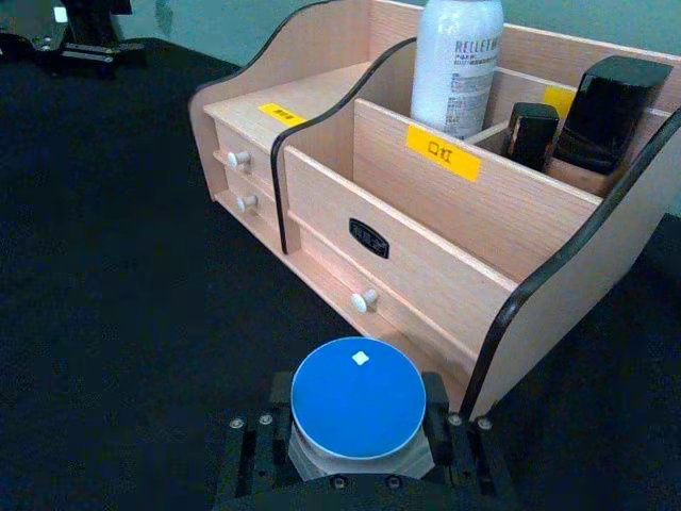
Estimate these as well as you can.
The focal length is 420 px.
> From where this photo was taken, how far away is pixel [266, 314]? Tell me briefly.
Estimated at 272 mm.
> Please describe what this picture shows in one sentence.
A robotic gripper holds a round container with a coloured lid above a dark surface, beside a desktop organiser with drawers, labels and several bottles in its compartments.
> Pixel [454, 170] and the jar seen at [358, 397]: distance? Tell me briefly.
139 mm or so.
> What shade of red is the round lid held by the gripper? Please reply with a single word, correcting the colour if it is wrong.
Blue
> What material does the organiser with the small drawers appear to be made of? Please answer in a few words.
Light-coloured wood
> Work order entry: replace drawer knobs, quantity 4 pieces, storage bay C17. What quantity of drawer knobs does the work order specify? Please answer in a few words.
4 pieces
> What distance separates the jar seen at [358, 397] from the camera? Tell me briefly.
Somewhere near 144 mm.
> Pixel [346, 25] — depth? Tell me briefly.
Roughly 363 mm from the viewpoint.
